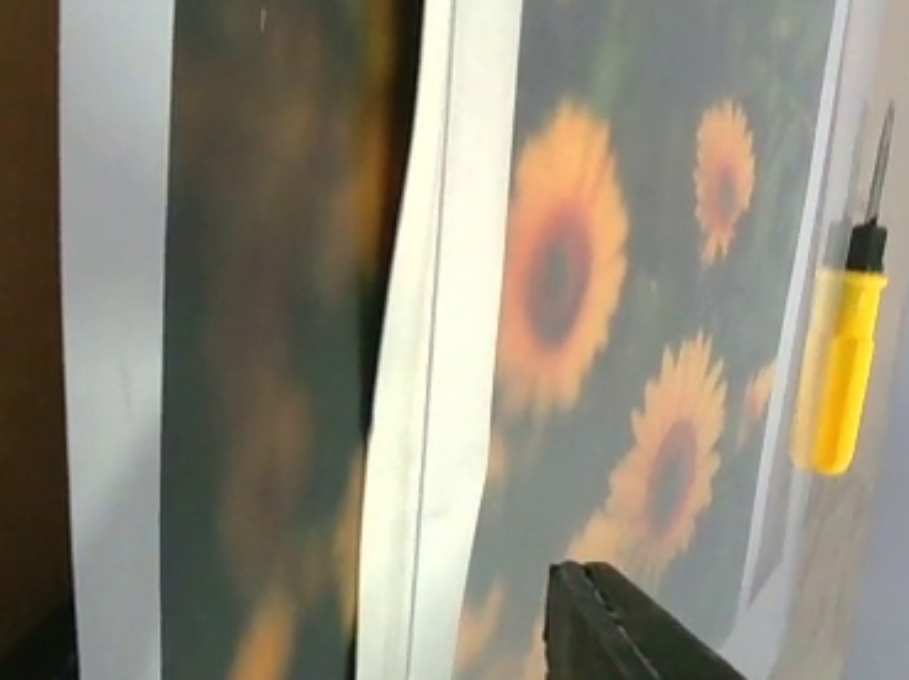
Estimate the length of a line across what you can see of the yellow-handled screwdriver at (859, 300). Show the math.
Real span: about 14.9 cm
Edges: (830, 475), (893, 103)
Span in the image = sqrt((893 - 830)^2 + (475 - 103)^2) = 377 px
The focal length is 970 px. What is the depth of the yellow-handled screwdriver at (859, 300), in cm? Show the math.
Distance = focal length * real span / span in the image = 970 * 14.9 / 377 = 38.3 cm
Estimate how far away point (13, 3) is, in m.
0.079
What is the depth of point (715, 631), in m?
0.292
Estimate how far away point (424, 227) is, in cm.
13.0
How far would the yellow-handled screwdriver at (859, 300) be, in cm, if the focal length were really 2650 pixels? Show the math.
Distance = focal length * real span / span in the image = 2650 * 14.9 / 377 = 104.7 cm
